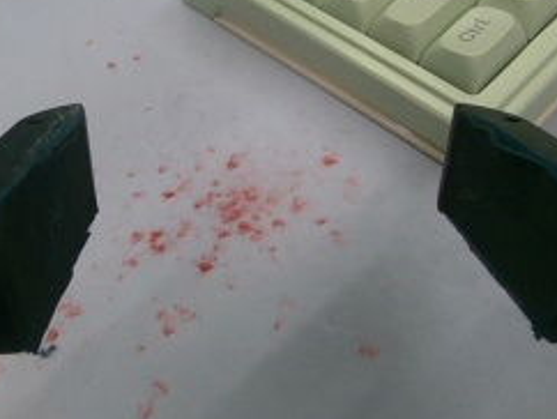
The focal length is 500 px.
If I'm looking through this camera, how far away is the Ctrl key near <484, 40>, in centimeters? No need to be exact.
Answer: 13 centimeters
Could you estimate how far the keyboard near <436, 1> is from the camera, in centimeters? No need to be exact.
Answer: 14 centimeters
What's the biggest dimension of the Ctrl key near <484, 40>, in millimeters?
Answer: 23 millimeters
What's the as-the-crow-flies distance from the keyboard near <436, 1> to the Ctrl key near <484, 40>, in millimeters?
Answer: 19 millimeters
